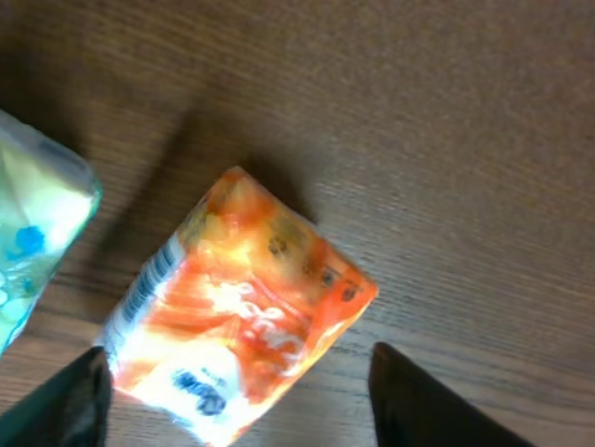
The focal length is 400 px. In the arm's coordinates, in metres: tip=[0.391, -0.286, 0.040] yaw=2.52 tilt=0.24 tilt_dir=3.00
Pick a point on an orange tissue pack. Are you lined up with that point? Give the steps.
Orange tissue pack: at (239, 304)
Spot straight below the gripper: (226, 325)
Error right in the picture ≈ 0.004 m
Error up in the picture ≈ 0.005 m
Picture right, in the arm's axes = (cos(yaw), sin(yaw)) = (cos(2.52), sin(2.52)) = (-0.813, 0.582)
Picture up, in the arm's axes = (-sin(yaw), cos(yaw)) = (-0.582, -0.813)
Move = error right · picture right + error up · picture up = 0.004 · (-0.813, 0.582) + 0.005 · (-0.582, -0.813) = (-0.006, -0.002) m
Target = tip + move = (0.391, -0.286) + (-0.006, -0.002) = (0.385, -0.288) m
Distance to move = √((-0.006)² + (-0.002)²) = 0.006 m
Lined up (within 0.02 m)? 0.006 < 0.02, so yes
